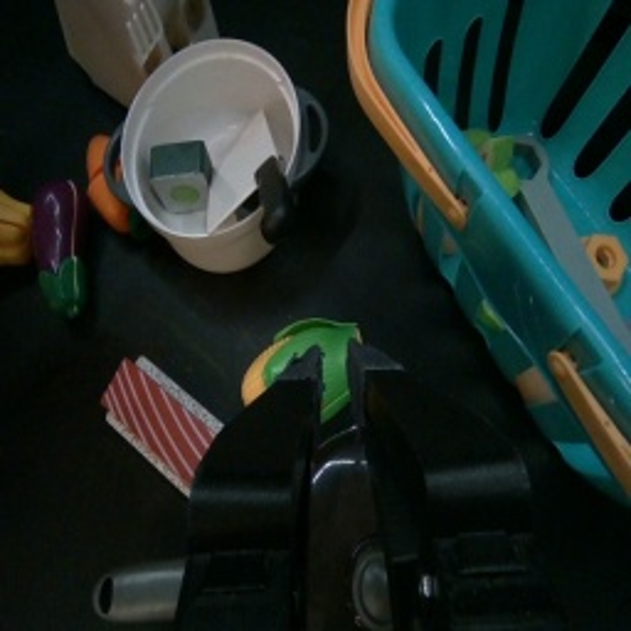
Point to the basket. column 506, row 225
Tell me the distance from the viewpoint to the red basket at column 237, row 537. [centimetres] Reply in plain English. I'd need a view that shows the red basket, and this one doesn't.
